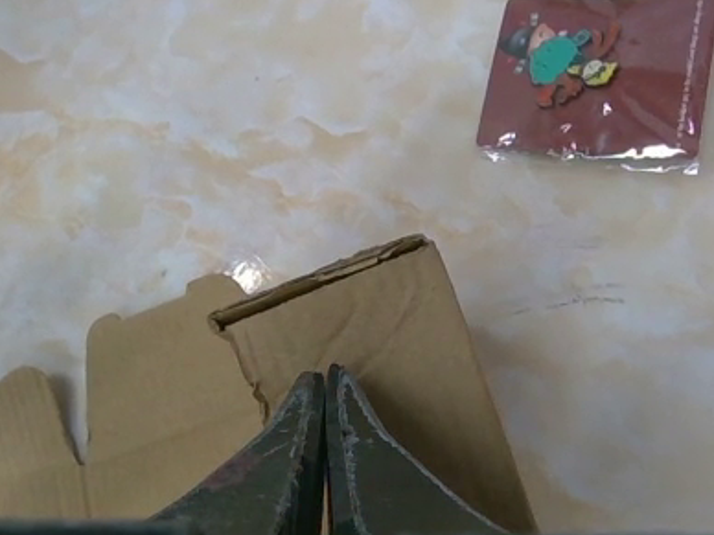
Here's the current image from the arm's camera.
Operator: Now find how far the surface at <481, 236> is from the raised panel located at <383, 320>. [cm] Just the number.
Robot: 10
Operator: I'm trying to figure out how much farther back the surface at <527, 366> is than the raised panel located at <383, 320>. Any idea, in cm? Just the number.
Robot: 8
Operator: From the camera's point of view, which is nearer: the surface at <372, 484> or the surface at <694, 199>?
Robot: surface at <372, 484>
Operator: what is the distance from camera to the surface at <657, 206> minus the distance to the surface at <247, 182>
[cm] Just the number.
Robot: -4
